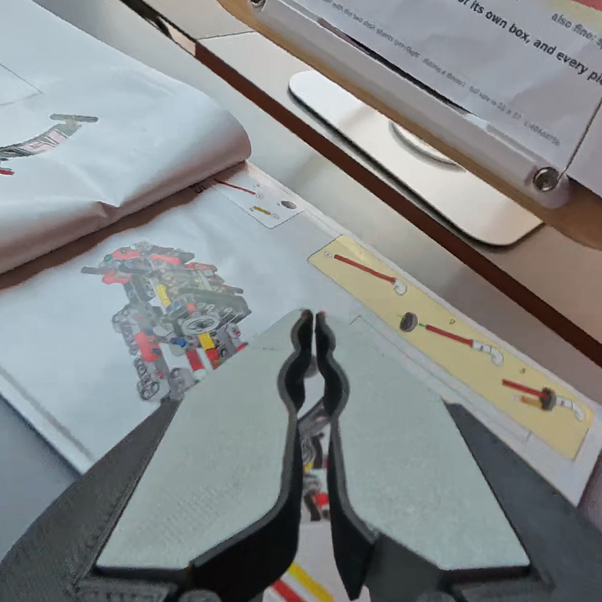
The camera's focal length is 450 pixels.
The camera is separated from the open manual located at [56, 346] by 18.5 cm.
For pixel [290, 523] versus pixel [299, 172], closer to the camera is pixel [290, 523].
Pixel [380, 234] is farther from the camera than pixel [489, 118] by 4.8 cm.
